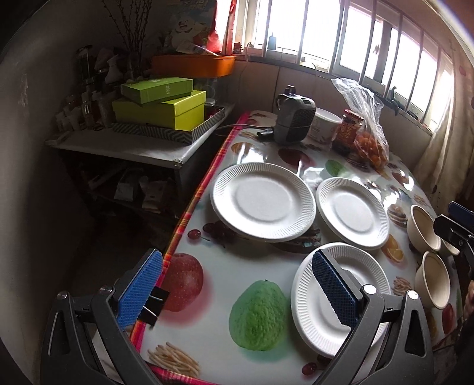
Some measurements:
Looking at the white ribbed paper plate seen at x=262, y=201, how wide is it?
0.172 m
